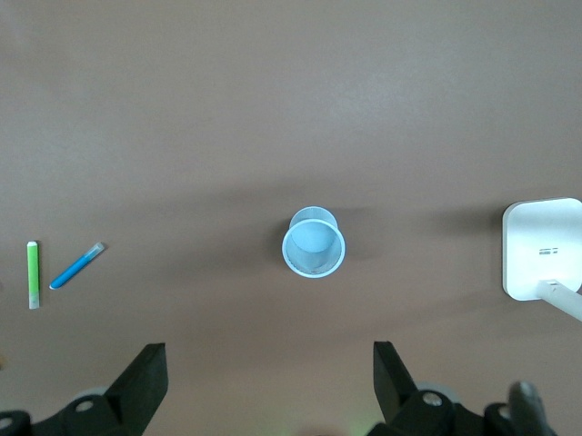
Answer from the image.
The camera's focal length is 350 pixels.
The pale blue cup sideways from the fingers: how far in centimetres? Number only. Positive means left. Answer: -5.0
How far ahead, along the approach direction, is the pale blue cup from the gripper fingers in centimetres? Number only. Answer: 43.1
